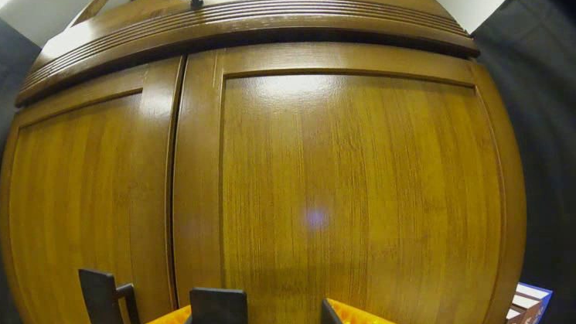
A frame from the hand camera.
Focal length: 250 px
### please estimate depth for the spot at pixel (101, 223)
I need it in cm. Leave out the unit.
14.9

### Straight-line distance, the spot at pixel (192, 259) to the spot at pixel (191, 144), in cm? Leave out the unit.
9.0

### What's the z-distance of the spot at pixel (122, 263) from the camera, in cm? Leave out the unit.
14.2

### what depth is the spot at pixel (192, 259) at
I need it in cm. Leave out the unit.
14.2

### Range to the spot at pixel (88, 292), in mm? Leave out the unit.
101

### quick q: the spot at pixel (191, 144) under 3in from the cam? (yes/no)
No.

